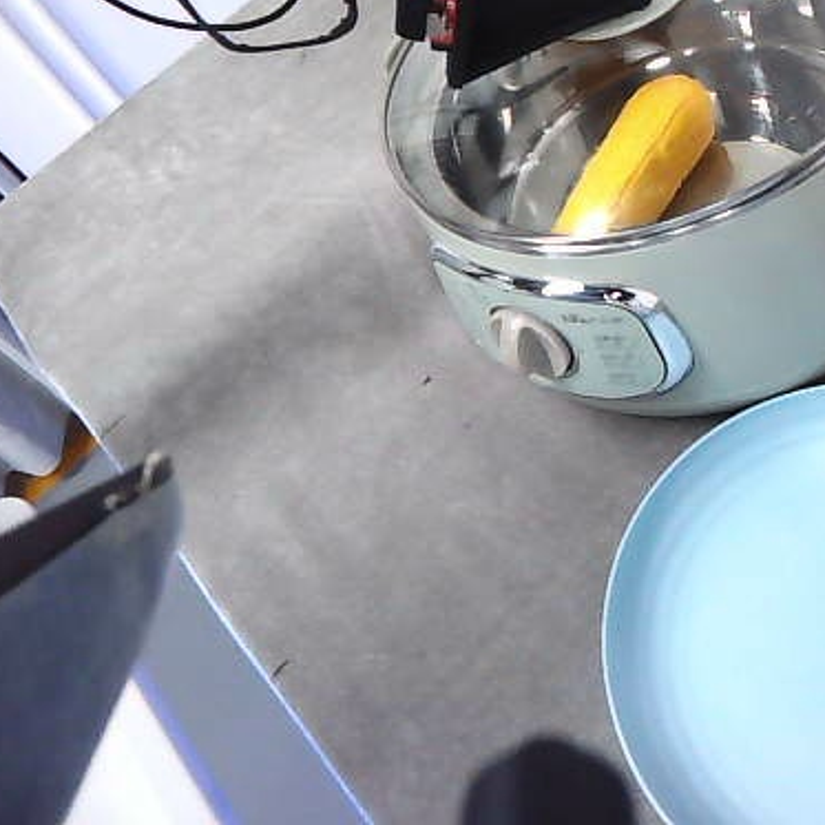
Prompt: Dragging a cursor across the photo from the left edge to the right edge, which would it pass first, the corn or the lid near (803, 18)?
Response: the corn

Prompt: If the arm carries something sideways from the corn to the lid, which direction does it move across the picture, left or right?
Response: right

